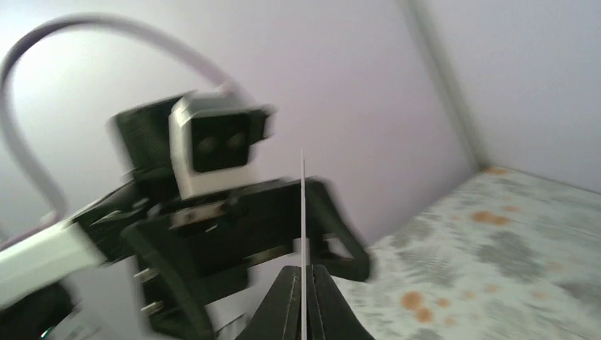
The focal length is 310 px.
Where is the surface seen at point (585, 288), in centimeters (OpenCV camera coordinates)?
(39.1, 16.0, 41.6)

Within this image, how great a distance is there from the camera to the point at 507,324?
1.416 ft

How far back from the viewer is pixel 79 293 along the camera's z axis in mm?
688

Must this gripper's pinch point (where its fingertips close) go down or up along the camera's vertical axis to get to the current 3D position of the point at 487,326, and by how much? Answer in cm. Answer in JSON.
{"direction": "down", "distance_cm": 19.2}

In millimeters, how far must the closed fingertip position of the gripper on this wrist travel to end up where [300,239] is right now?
140

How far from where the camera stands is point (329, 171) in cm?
72.2

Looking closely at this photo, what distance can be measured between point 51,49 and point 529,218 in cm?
94.8

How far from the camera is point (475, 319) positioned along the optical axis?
0.460 meters

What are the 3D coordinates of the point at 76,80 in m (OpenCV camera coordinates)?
(-0.437, -0.179, 0.585)

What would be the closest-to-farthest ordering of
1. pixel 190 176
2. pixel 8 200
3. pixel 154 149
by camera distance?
pixel 190 176 < pixel 154 149 < pixel 8 200

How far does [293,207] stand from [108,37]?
583mm

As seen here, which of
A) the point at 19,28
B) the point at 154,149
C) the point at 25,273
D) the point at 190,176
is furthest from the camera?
the point at 19,28

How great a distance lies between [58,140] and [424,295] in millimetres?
770

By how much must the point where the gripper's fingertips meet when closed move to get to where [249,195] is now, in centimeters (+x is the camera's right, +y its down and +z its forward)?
(-3.7, -1.9, 10.5)

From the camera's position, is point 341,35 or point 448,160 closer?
point 341,35

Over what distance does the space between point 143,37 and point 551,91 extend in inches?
29.07

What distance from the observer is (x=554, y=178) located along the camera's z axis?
0.606 m

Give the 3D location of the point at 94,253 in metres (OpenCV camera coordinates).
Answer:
(-0.196, 0.076, 0.285)

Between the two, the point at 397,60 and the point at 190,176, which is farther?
the point at 397,60

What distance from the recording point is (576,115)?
48.5 centimetres

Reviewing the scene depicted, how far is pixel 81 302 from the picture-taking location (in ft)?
2.277

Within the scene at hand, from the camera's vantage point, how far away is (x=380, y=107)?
70.5 cm

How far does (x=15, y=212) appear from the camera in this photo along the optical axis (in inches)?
24.67

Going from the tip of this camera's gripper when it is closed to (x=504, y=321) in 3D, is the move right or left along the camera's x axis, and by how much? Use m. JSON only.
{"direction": "right", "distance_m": 0.291}

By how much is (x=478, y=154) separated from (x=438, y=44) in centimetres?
29.5

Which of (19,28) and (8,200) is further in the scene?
(8,200)

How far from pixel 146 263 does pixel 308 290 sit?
12.2cm
